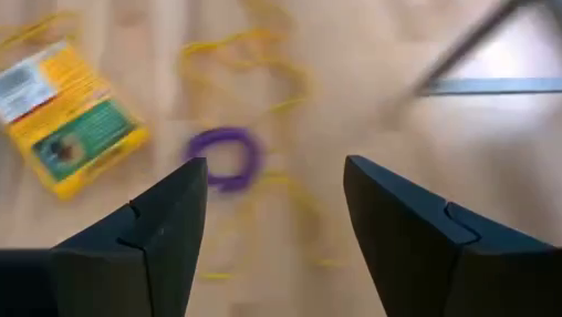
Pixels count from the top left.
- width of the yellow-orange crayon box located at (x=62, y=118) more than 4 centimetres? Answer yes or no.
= Yes.
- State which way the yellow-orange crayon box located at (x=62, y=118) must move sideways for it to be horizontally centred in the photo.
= right
